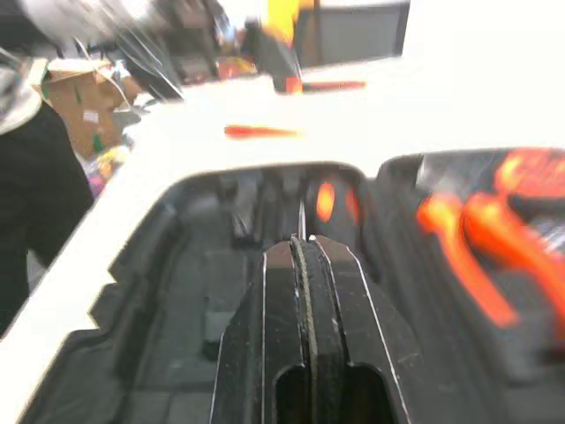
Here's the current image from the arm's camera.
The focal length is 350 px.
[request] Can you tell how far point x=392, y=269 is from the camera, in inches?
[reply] 6.4
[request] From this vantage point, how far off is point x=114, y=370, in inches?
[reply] 5.6
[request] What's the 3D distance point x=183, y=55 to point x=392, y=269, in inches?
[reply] 7.6
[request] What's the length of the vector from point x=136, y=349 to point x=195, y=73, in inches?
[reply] 7.2
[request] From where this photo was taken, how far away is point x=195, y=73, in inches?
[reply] 9.6
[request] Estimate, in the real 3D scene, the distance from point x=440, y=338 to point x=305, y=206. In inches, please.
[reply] 4.6
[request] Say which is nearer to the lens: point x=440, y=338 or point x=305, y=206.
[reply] point x=440, y=338
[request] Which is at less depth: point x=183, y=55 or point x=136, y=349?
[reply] point x=136, y=349
